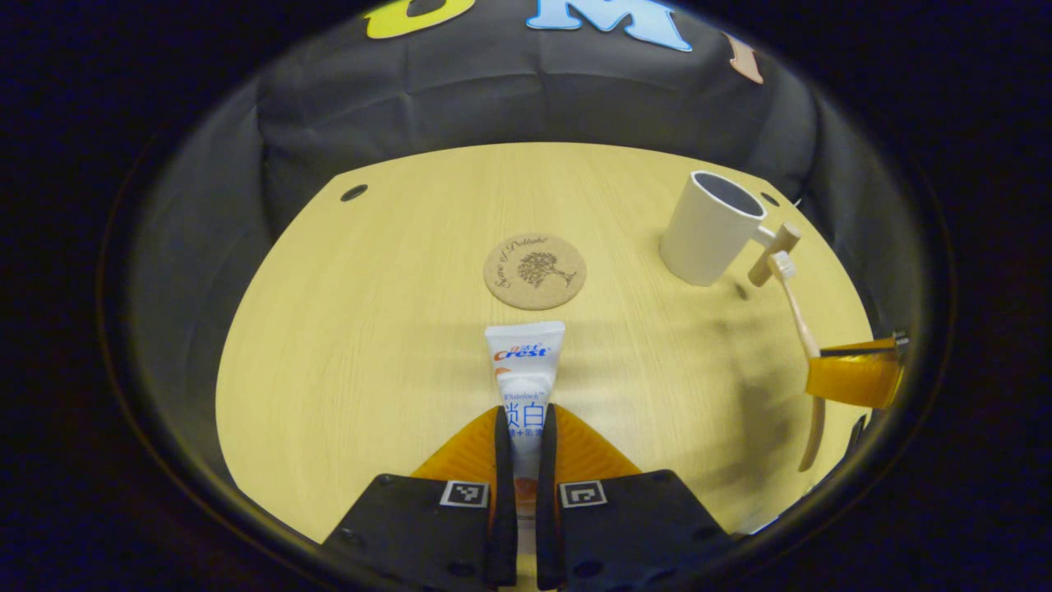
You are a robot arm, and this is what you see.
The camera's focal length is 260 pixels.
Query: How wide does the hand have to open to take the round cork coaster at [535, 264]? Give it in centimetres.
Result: Just about 9.7 centimetres.
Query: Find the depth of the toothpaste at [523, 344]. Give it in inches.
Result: 6.3 inches or so.
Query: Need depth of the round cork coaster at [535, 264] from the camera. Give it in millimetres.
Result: Maybe 251 millimetres.
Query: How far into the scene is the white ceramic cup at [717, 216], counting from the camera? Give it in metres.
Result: That's 0.166 metres.
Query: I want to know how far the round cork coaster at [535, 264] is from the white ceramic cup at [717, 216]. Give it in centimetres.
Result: Around 17.8 centimetres.
